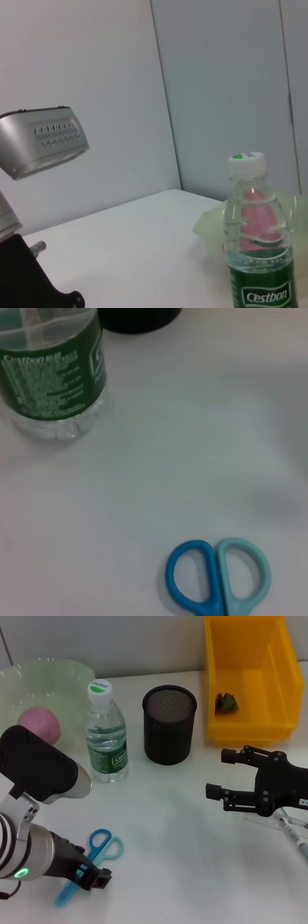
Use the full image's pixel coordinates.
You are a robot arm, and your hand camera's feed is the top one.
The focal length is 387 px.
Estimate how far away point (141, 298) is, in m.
0.491
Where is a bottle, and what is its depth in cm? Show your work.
Position in the image: (260, 257)
Opposite edges: (224, 234), (289, 228)
Apparent span = √((289 − 224)² + (234 − 228)²) = 65 px
True span ≈ 5.7 cm
Depth = focal length × true span ÷ apparent span = 387 × 5.7 ÷ 65 = 33.9 cm
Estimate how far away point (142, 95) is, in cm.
92.6
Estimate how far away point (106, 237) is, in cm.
71.8
